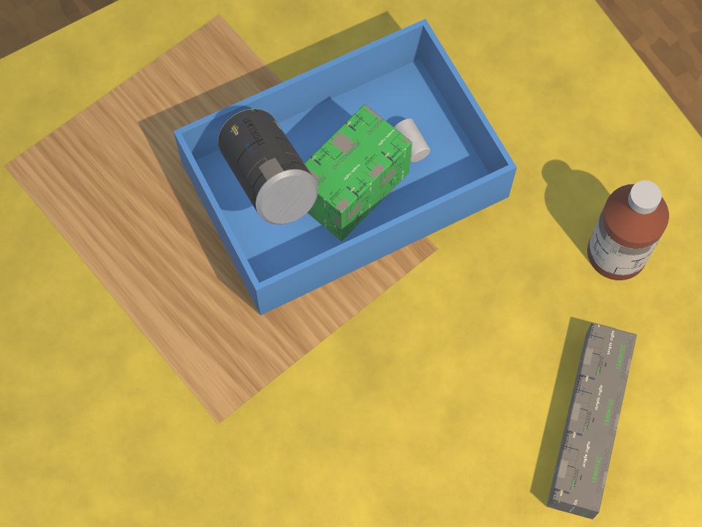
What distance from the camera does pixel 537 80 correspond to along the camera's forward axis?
1541 mm

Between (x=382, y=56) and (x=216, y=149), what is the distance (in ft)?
0.684

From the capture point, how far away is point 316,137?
4.952 feet

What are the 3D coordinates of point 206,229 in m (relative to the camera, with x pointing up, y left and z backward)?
(0.037, 0.156, -1.472)

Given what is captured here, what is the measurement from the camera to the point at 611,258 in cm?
140.9

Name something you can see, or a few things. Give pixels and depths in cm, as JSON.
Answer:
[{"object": "can", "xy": [268, 167], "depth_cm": 133.8}, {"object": "box", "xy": [591, 421], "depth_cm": 135.8}]

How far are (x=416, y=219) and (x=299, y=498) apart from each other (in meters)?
0.307

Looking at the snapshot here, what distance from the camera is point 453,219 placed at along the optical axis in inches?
57.67

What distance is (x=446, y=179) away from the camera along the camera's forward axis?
1.491 meters

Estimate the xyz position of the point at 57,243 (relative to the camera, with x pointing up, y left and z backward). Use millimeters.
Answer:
(22, 315, -1466)

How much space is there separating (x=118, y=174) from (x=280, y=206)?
0.238 m

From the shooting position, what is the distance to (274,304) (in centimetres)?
142.8

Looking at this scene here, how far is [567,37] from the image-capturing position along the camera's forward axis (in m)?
1.562

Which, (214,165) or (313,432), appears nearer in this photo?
(313,432)

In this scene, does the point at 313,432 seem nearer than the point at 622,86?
Yes

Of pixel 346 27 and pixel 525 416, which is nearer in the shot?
pixel 525 416

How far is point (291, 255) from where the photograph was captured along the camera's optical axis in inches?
57.39

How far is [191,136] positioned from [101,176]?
121 millimetres
